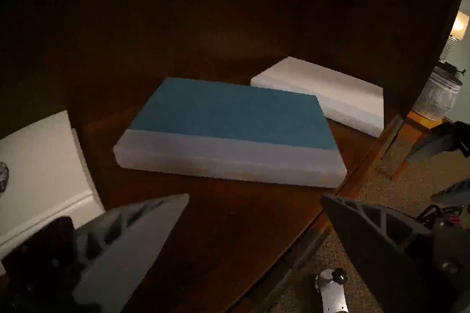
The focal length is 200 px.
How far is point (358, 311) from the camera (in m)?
0.711
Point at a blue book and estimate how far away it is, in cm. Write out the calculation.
Location: (197, 127)
Endpoints: (133, 120), (335, 143)
Span in the image = √((335 − 133)² + (143 − 120)²) = 203 px
Actual span ≈ 24.0 cm
Depth = focal length × actual span / span in the image = 200 × 24.0 / 203 = 23.6 cm
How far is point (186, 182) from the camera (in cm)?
20.7
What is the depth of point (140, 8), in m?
0.225
